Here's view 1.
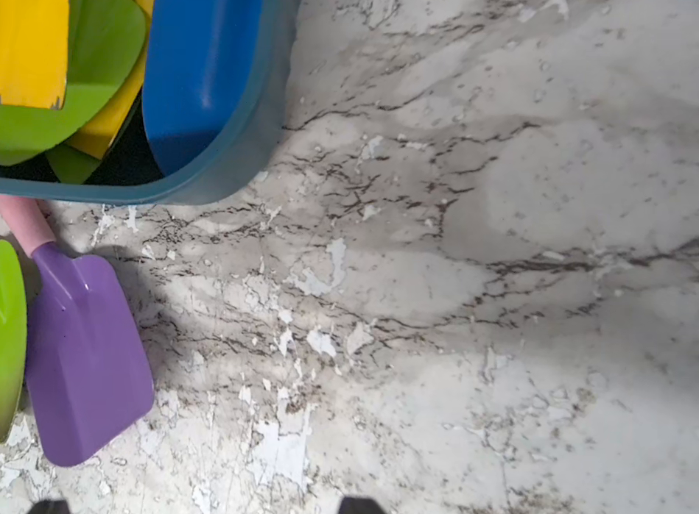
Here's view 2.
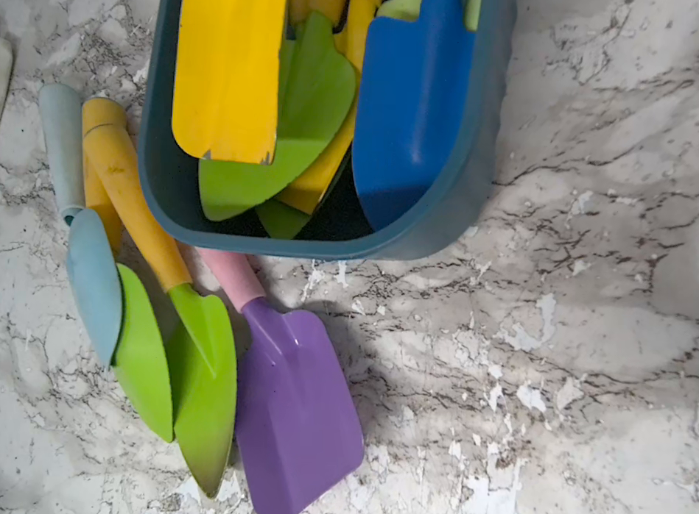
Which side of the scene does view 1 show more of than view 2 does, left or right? right
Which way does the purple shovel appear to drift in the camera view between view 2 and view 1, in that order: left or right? left
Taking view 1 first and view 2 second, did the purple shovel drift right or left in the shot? right
